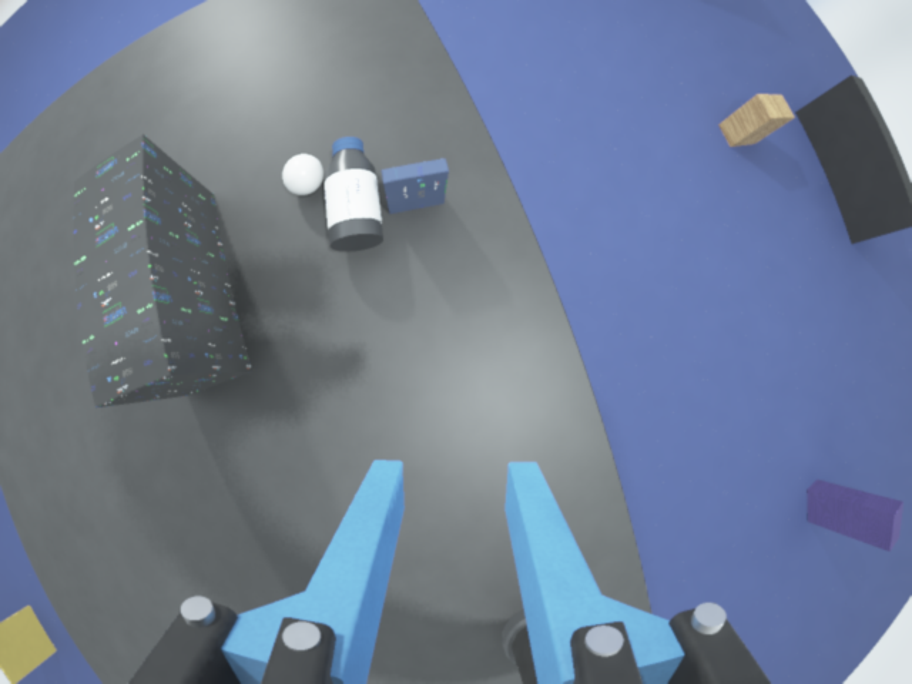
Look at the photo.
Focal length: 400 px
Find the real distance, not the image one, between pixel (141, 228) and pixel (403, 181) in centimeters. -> ~20.6 cm
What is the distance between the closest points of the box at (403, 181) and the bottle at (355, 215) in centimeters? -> ~0.7 cm
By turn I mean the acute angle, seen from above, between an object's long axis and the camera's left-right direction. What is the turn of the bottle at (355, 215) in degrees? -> ~81°
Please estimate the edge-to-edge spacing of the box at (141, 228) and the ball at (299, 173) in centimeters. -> ~8.4 cm
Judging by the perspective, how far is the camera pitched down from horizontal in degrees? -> ~84°
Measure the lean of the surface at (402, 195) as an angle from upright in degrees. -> ~0°
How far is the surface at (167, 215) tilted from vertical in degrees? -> ~0°
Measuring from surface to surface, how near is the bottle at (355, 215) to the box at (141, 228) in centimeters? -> ~11.3 cm
